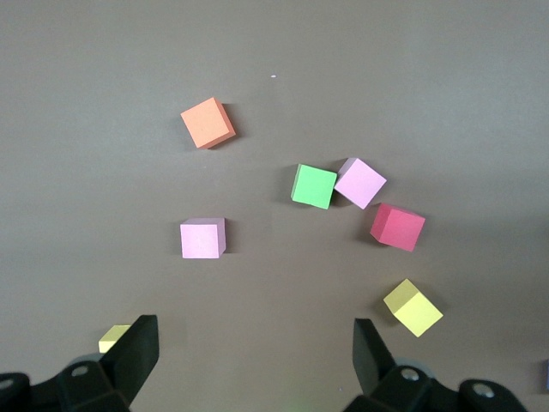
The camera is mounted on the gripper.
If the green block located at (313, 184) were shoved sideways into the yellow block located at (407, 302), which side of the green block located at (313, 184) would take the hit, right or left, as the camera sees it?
right
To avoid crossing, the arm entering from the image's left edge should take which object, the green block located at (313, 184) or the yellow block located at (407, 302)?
the green block
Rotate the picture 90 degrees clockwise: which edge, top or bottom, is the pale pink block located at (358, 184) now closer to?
bottom
